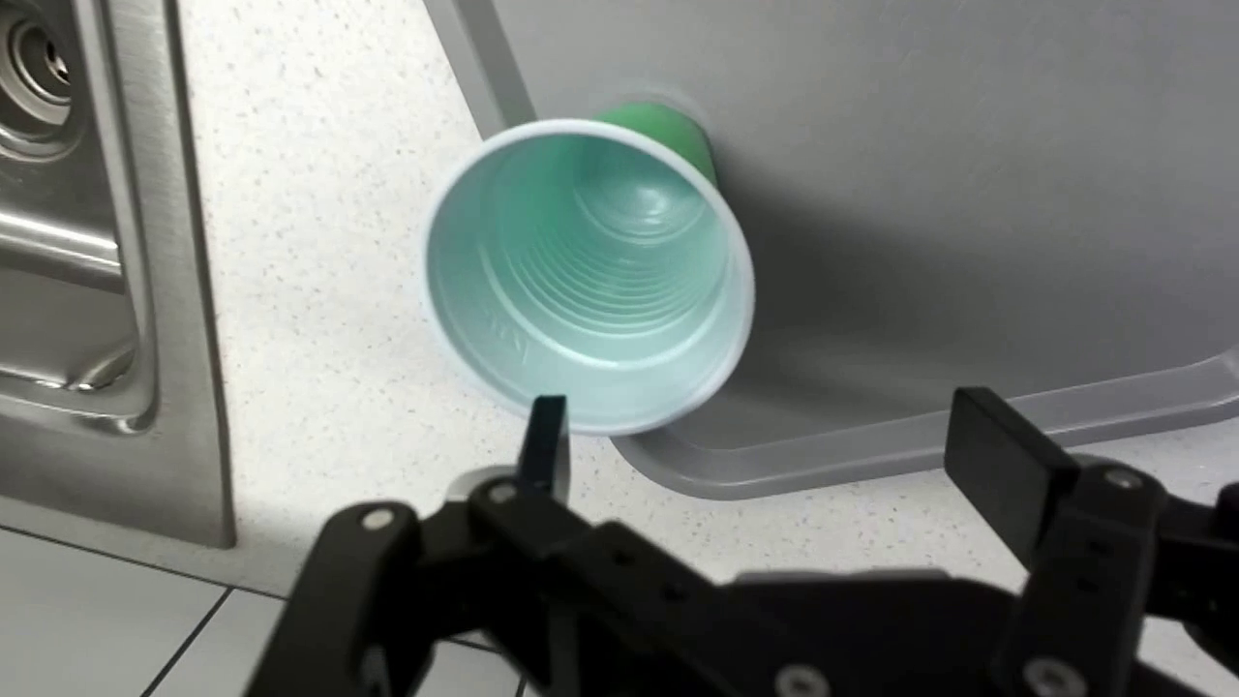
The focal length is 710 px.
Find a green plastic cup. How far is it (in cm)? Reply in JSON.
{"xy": [587, 277], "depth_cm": 26.5}
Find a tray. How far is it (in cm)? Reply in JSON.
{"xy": [979, 148], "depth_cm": 26.9}
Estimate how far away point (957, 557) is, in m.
0.371
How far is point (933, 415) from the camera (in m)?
0.327
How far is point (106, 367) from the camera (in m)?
0.409
